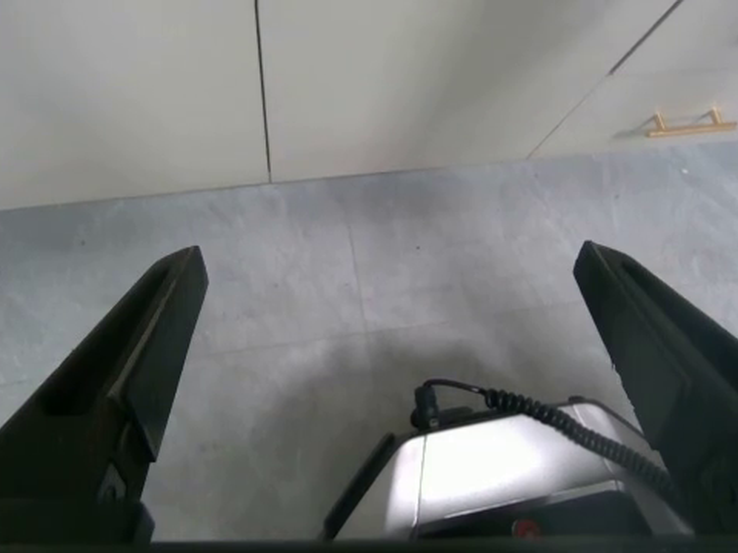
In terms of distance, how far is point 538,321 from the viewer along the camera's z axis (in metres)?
0.83

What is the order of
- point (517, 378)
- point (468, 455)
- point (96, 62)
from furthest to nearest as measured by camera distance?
point (517, 378) → point (468, 455) → point (96, 62)

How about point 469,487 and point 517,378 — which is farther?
point 517,378

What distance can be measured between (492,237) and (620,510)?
441mm

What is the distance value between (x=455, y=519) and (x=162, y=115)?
0.55 m

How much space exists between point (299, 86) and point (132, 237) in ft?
1.33

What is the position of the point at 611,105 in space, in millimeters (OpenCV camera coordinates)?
(319, -227, 671)

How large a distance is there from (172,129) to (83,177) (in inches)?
5.86

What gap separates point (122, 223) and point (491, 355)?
60.8 cm

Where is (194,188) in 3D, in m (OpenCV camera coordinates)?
(-0.239, -0.121, 0.681)

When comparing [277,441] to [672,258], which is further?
[672,258]

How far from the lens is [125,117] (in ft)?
1.64

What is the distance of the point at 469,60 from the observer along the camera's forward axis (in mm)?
516

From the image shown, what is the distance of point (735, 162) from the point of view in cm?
98.5

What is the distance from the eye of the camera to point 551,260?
2.823 feet

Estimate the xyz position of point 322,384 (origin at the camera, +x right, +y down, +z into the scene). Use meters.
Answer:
(-0.071, 0.161, 0.744)

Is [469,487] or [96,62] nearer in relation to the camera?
[96,62]

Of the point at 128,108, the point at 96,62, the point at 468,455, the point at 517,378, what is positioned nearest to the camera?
the point at 96,62

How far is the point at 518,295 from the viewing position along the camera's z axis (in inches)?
32.81

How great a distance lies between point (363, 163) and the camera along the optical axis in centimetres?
70.5

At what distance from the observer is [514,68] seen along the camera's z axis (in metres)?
0.55

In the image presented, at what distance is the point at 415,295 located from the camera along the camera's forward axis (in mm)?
805

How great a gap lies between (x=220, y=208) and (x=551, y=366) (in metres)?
0.58
